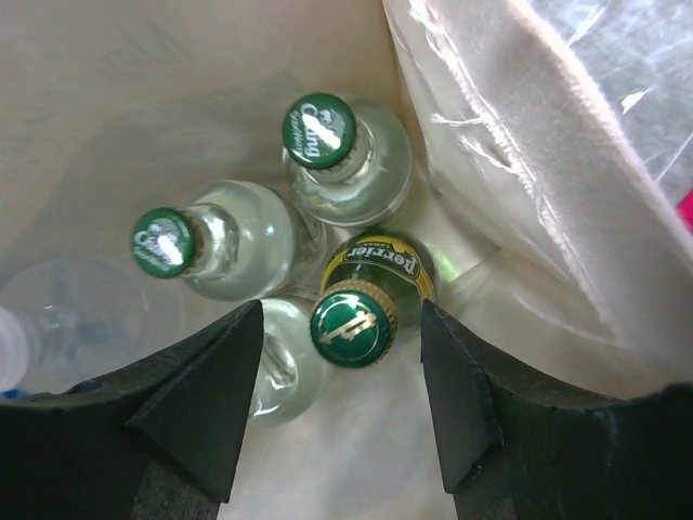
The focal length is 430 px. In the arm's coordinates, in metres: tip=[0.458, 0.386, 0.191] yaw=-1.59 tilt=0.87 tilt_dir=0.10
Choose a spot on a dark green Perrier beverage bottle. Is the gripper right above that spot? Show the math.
Dark green Perrier beverage bottle: pixel (375, 271)
Going straight down, the gripper lands at: (339, 310)
Offset right in the picture: about 0.009 m
Offset up in the picture: about 0.012 m
Picture right, in the arm's axes = (cos(yaw), sin(yaw)) = (cos(-1.59), sin(-1.59)) = (-0.019, -1.000)
Picture up, in the arm's axes = (-sin(yaw), cos(yaw)) = (1.000, -0.019)
Move = offset right * picture right + offset up * picture up = 0.009 * (-0.019, -1.000) + 0.012 * (1.000, -0.019) = (0.012, -0.009) m
Target = tip + move = (0.458, 0.386) + (0.012, -0.009) = (0.470, 0.377) m
Distance to move = sqrt(0.012^2 + (-0.009)^2) = 0.015 m
Lined up (within 0.02 m)? 0.015 < 0.02, so yes
